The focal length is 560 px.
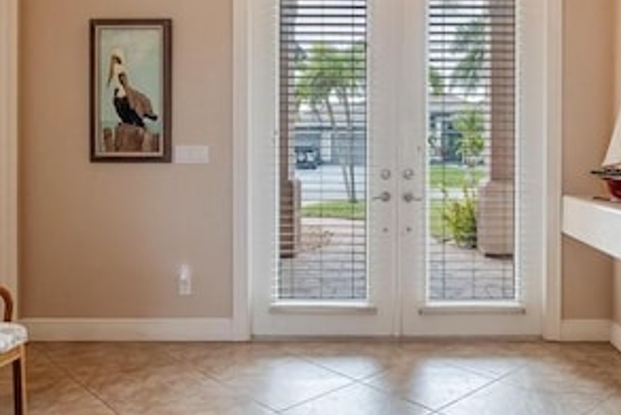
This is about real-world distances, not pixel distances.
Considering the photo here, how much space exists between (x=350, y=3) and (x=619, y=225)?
6.73 ft

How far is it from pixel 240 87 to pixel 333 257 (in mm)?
1228

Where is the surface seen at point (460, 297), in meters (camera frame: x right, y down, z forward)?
(0.99, 0.56, 3.60)

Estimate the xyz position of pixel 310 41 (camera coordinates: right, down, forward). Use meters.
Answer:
(0.01, -1.07, 3.48)

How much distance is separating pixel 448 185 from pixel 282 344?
1.43 m

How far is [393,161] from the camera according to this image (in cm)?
351

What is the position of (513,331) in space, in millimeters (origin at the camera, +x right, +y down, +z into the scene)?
(1324, 780, 3582)

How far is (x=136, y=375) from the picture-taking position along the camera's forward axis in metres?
3.28

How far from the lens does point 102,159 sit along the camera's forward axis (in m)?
3.68

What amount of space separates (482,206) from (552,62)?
39.7 inches

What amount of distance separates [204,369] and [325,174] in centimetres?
131

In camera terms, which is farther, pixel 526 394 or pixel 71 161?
pixel 71 161

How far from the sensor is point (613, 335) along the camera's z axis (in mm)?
3394

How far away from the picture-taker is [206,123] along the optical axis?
3583 mm

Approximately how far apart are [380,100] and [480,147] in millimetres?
704

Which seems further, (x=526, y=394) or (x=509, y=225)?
(x=509, y=225)

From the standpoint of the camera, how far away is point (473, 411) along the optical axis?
106 inches

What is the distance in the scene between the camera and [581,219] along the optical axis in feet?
9.70

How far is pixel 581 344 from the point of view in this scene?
11.3ft

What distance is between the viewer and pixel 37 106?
12.1 feet
